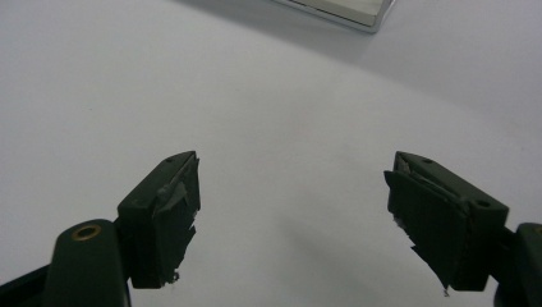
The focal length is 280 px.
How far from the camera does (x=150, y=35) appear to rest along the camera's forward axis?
0.230 m

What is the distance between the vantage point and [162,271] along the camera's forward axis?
0.070 meters

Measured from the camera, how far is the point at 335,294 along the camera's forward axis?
133 mm

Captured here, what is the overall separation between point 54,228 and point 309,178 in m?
0.144

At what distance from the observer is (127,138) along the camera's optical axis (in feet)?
0.585

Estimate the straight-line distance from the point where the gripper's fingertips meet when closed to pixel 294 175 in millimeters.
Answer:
53

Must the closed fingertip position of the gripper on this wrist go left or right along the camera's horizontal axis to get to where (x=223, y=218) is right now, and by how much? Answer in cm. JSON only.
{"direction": "left", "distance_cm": 3.5}

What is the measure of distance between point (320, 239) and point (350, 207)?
0.026 m

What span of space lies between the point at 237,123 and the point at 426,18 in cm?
19.2

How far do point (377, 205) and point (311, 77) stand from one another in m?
0.103

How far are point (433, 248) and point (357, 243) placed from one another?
7.3 cm

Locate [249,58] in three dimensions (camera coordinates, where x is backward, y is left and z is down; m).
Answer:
(-0.215, 0.016, -0.073)

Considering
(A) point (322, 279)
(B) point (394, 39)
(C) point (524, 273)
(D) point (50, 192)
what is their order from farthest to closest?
(B) point (394, 39), (D) point (50, 192), (A) point (322, 279), (C) point (524, 273)

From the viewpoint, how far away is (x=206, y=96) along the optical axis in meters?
0.196

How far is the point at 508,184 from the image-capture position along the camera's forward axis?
0.162m

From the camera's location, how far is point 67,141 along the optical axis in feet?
0.583

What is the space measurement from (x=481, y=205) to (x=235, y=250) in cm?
11.1

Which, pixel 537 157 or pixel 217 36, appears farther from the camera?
pixel 217 36

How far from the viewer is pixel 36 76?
20.6cm

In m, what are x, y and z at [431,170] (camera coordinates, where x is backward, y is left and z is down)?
(-0.080, -0.047, 0.005)

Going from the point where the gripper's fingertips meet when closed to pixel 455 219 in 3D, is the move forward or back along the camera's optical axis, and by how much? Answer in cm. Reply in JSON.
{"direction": "back", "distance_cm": 4.5}

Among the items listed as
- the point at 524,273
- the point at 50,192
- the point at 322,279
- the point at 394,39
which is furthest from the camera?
the point at 394,39

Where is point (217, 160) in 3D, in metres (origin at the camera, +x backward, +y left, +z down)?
(-0.170, 0.032, 0.004)

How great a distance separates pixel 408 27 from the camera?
9.17 inches

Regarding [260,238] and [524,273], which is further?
[260,238]

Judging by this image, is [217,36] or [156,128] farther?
[217,36]

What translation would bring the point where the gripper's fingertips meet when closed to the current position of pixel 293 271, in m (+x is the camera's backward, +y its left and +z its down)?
(-0.026, -0.003, 0.053)
